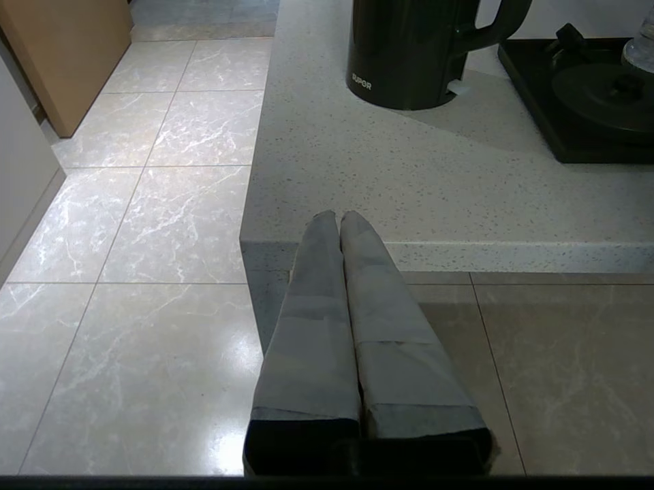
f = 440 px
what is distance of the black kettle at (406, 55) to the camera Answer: Approx. 0.47 m.
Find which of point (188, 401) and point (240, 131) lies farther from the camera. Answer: Point (240, 131).
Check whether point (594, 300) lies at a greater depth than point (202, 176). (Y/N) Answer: N.
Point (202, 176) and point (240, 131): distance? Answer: Approx. 0.37 m.
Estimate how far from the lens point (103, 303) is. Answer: Approx. 1.37 m.
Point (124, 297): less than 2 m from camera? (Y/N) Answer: Y.
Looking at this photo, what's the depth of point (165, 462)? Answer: Approx. 1.04 m.
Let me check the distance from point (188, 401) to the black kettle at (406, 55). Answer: Approx. 1.02 m.
